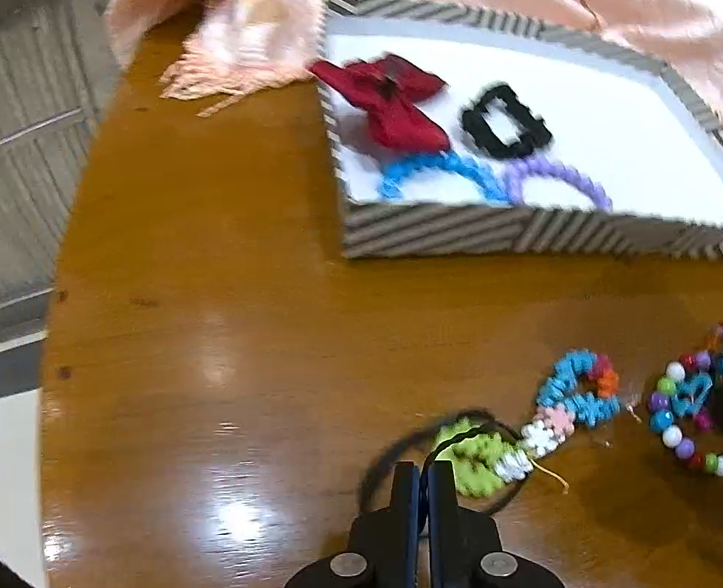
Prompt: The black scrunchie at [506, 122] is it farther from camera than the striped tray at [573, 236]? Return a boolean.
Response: true

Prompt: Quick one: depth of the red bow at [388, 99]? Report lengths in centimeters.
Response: 22.0 cm

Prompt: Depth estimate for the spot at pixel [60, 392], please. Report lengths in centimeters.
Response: 16.2 cm

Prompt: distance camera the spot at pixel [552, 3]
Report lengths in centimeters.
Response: 34.9 cm

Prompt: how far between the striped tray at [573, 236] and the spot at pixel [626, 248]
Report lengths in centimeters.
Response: 4.2 cm

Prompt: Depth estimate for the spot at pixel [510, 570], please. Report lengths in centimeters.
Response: 6.6 cm

